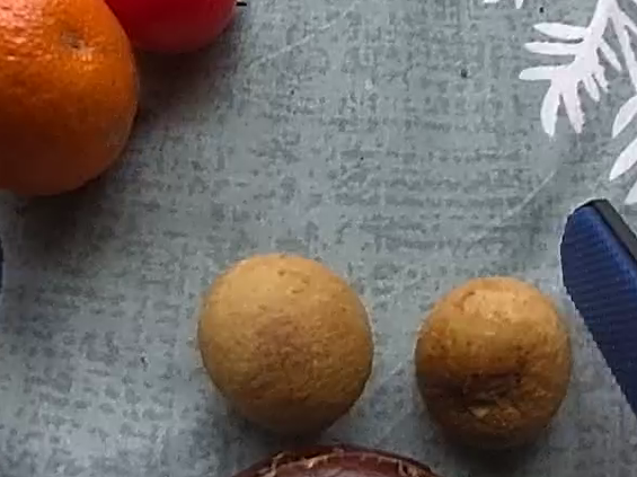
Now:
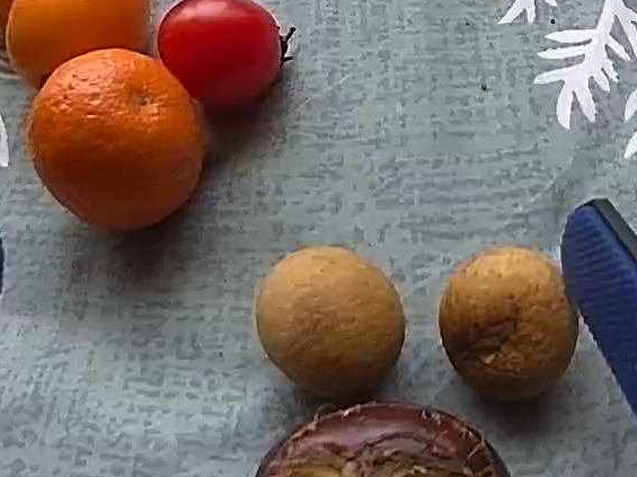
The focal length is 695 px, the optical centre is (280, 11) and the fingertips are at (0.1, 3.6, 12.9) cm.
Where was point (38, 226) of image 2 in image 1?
out of view
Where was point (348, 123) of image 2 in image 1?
[308, 94]
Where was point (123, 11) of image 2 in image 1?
out of view
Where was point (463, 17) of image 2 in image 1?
out of view
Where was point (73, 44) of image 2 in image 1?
out of view
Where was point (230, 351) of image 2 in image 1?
[154, 357]
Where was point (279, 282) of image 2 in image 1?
[237, 299]
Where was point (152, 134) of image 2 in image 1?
[85, 88]
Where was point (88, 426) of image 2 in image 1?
out of view
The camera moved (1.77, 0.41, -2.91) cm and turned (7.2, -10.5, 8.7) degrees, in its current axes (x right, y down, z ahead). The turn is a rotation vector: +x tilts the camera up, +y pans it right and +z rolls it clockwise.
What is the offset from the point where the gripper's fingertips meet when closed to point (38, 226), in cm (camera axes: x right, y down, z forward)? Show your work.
In image 1: out of view, so can't triangulate
Depth by eye ≈ 15.8 cm
Right of the camera ≈ -5.9 cm
Down from the camera ≈ 5.3 cm
Offset = (right, down, depth) - fingertips = (-5.9, 5.3, 15.8) - (0.1, 3.6, 12.9) = (-6.0, 1.7, 2.9) cm
Is that point where the fingertips would close? no
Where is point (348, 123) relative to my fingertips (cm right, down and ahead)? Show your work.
In image 1: (308, 94)
Lens distortion: small
Corrected for the turn = (308, 94) rotated by (-7.2, 10.5, -8.7) degrees = (460, 172)
Shift in x = 460 - 348 = 112 px
Pixels from centre = 460 - 280 = 180 px
Depth = (focal length × move right - pixels from centre × move ahead) / shift = (695 × 1.77 - 180 × (-2.91)) / 112 = (1230.15 - (-523.8)) / 112 = 1753.95 / 112 = 15.7 cm
Right of the camera = (x - centre x) × depth / focal length = (348 - 280) × 15.7 / 695 = 1.5 cm
Down from the camera = (y - centre y) × depth / focal length = (123 - 11) × 15.7 / 695 = 2.5 cm
Offset = (right, down, depth) - fingertips = (1.5, 2.5, 15.7) - (0.1, 3.6, 12.9) = (1.4, -1.1, 2.8) cm
Is that point where the fingertips would close? no
